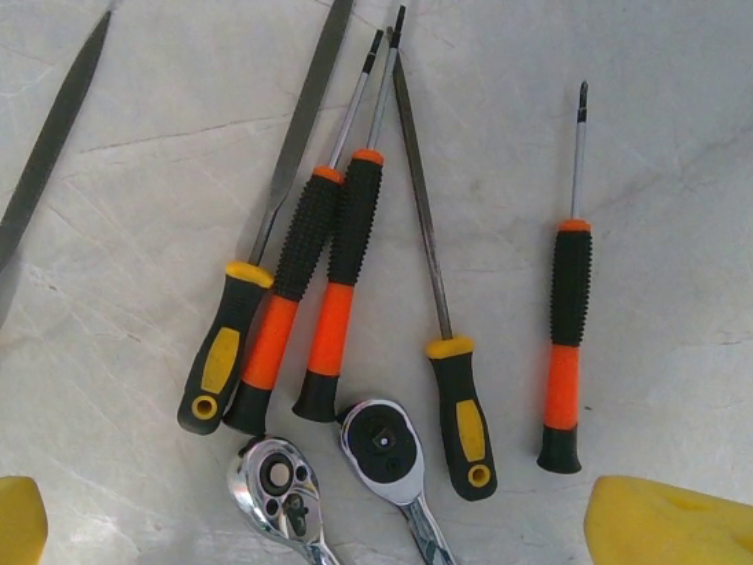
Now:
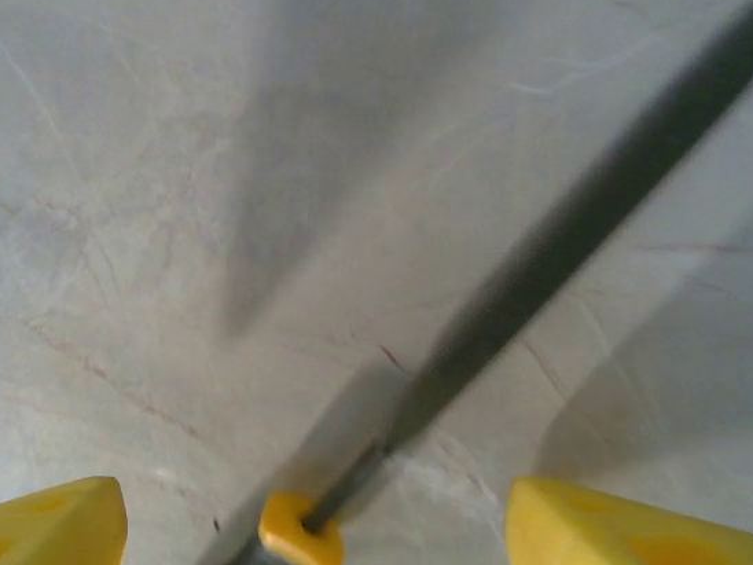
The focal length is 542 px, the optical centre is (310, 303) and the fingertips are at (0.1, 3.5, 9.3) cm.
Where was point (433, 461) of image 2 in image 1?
[29, 283]
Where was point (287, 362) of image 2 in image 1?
out of view
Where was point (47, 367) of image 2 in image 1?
out of view
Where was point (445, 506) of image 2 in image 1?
[45, 308]
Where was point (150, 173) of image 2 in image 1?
out of view
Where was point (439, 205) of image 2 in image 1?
out of view
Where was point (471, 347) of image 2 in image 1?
[18, 213]
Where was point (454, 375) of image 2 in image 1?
[15, 229]
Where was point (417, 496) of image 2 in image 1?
[28, 307]
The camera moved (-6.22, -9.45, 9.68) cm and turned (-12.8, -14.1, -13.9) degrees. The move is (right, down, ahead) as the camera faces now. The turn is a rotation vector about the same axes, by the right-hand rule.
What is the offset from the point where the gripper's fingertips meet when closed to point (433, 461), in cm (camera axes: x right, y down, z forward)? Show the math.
In image 1: (29, 283)
Lens distortion: small
Without the rotation = (29, 283) rotated by (12.8, 14.1, 13.9) degrees = (199, 117)
Parallax in y = 117 - 461 = -344 px
Pixels from centre = 117 - 303 = -186 px
Depth = (focal length · move down - pixels from centre · move ahead) / parallax = (542 · (-9.45) - (-186) · 9.68) / (-344) = (-5121.9 - (-1800.48)) / (-344) = -3321.42 / (-344) = 9.7 cm
Right of the camera = (x - centre x) · depth / focal length = (433 - 310) · 9.7 / 542 = 2.2 cm
Down from the camera = (y - centre y) · depth / focal length = (461 - 303) · 9.7 / 542 = 2.8 cm
Offset = (right, down, depth) - fingertips = (2.2, 2.8, 9.7) - (0.1, 3.5, 9.3) = (2.1, -0.7, 0.4) cm
Would the fingertips close on that exact spot? maybe
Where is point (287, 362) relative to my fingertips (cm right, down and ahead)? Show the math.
In image 1: out of view, so can't triangulate
Depth by eye ≈ 9.4 cm
Right of the camera = (x - centre x) · depth / focal length = (287 - 310) · 9.4 / 542 = -0.4 cm
Down from the camera = (y - centre y) · depth / focal length = (362 - 303) · 9.4 / 542 = 1.0 cm
Offset = (right, down, depth) - fingertips = (-0.4, 1.0, 9.4) - (0.1, 3.5, 9.3) = (-0.5, -2.5, 0.1) cm
Would the fingertips close on that exact spot? no
